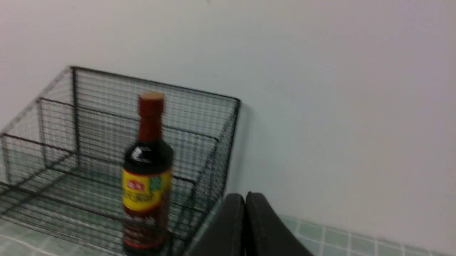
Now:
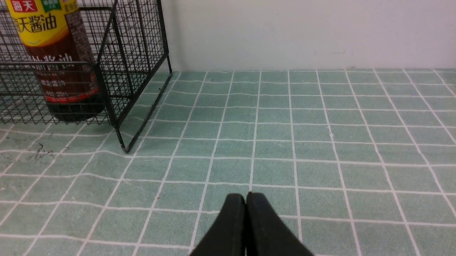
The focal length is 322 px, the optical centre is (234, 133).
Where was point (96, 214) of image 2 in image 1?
out of view
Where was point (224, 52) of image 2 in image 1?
[271, 202]
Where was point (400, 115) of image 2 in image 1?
out of view
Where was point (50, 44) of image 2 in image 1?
[143, 211]
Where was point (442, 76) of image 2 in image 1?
out of view
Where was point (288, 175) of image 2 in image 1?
out of view
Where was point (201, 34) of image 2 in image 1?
[255, 184]
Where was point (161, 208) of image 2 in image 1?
out of view
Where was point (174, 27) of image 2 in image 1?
[235, 173]
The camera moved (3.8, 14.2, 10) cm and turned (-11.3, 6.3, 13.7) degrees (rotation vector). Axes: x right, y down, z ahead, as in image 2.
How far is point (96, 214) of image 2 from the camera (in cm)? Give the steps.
Same point in image 1: out of view, so can't triangulate
Estimated depth ≈ 32.5 cm
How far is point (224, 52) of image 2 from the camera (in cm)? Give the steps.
Same point in image 1: (271, 202)
Lens distortion: small
Without the rotation = (271, 202) rotated by (11.3, -6.3, -13.7) degrees = (243, 132)
Shift in y = 132 − 52 = 80 px
Pixels from centre = 132 − 133 = -1 px
Depth = (focal length × move down − pixels from centre × move ahead) / shift = (322 × 14.2 − (-1) × 10) / 80 = (4572.4 − (-10)) / 80 = 4582.4 / 80 = 57.3 cm
